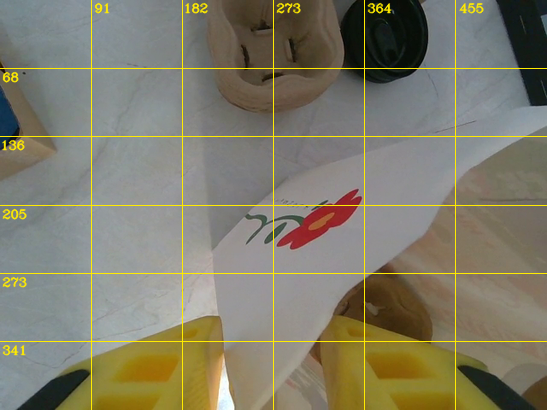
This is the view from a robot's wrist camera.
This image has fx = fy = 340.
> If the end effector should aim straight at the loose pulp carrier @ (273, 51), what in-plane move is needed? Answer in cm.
right 0 and up 7
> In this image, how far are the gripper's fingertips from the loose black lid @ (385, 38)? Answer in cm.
35
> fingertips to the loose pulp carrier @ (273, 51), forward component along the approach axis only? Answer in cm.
27
